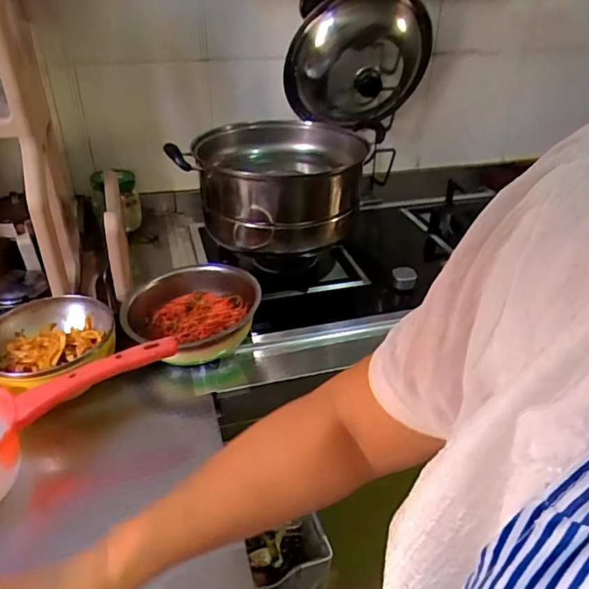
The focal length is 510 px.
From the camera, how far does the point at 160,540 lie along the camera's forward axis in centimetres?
32.4

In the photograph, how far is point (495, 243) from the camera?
0.229 m

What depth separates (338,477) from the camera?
36.6cm

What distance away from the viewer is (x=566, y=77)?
130.7 cm

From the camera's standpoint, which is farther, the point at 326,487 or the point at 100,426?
the point at 100,426

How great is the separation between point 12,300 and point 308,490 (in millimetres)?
555

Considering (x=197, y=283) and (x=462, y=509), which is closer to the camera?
(x=462, y=509)

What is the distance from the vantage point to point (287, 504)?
359 mm

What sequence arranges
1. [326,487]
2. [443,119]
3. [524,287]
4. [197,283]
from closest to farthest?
[524,287]
[326,487]
[197,283]
[443,119]

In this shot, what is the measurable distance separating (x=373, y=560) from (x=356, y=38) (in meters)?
1.231

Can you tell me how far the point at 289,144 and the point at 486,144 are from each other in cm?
62.1

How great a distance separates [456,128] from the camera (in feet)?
4.124

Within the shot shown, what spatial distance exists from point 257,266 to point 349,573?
2.874 feet

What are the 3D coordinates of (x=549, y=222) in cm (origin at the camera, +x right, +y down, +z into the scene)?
(10.4, -2.9, 20.7)

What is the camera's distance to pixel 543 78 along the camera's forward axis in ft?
4.221

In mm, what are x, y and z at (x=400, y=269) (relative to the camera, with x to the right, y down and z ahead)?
(181, -42, 866)

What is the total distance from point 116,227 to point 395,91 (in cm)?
66.3

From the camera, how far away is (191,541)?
33.3cm

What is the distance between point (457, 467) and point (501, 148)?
130.5cm

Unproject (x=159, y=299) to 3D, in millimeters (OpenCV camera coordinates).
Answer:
(-213, 7, 801)

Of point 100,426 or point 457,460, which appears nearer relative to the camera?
point 457,460

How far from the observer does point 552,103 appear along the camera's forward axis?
1332 millimetres

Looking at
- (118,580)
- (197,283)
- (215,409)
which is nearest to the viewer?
(118,580)
